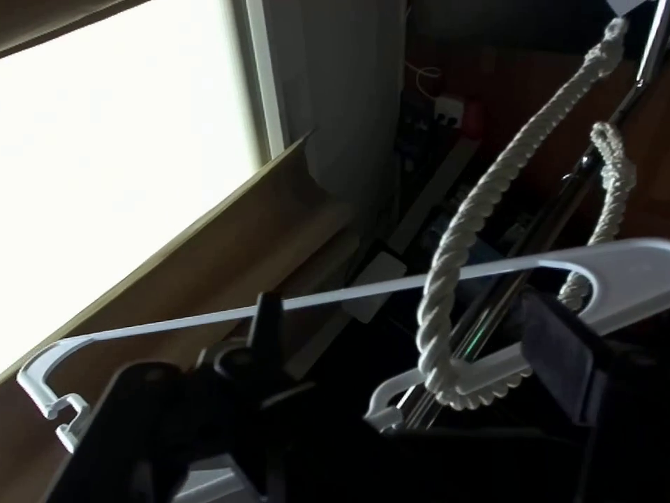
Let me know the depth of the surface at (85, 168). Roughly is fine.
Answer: 0.85 m.
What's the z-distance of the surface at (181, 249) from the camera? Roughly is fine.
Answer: 1.00 m.
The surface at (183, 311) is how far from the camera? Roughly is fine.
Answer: 1.06 m.
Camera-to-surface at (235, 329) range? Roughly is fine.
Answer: 1.12 m.
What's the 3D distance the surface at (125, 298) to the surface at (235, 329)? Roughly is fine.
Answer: 0.27 m.
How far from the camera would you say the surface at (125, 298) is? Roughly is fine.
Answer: 0.92 m.
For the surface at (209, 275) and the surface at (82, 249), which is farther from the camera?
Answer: The surface at (209, 275).
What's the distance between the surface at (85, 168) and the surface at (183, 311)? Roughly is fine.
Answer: 0.35 m.
